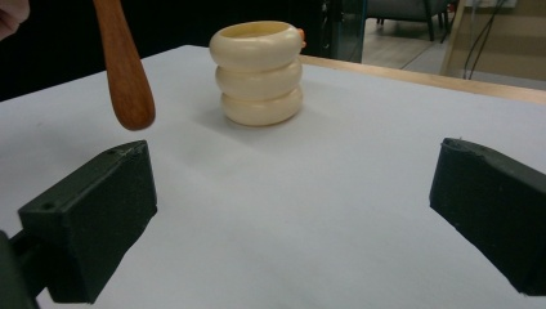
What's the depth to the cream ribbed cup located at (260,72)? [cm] Approx. 29.3 cm
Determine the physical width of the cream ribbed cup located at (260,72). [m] Approx. 0.097 m
